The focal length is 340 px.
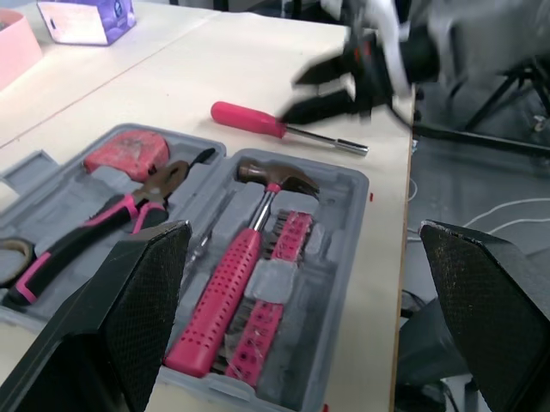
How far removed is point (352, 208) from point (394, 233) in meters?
0.040

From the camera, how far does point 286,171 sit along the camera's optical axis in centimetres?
29.0

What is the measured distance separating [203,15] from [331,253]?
25.19 inches

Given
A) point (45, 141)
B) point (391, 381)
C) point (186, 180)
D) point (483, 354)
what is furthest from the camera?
point (45, 141)

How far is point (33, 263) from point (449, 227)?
0.250 m

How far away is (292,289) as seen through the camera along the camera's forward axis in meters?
0.211

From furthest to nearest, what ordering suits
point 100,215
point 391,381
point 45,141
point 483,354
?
point 45,141, point 100,215, point 391,381, point 483,354

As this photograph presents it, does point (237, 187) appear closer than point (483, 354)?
No

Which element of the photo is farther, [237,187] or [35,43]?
[35,43]

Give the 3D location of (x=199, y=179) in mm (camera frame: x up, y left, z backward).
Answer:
(20, 63, -282)

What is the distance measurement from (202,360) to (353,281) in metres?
0.112

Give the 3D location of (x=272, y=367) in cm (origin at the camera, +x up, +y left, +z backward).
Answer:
(-8.8, 0.1, -18.0)

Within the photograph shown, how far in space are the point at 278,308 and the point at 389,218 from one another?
134 millimetres

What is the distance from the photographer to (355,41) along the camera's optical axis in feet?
0.935

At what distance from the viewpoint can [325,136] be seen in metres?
0.363

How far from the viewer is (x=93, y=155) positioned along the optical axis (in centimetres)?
29.7

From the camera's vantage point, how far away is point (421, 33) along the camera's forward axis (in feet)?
0.868

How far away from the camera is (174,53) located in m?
0.526

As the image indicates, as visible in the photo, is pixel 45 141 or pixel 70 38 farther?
pixel 70 38

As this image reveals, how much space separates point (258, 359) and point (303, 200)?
127 mm

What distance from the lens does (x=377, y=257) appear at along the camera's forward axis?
0.250m

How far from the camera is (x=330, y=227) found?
0.840ft

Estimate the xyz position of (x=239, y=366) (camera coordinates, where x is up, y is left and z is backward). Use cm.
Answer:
(-8.4, 1.9, -17.5)
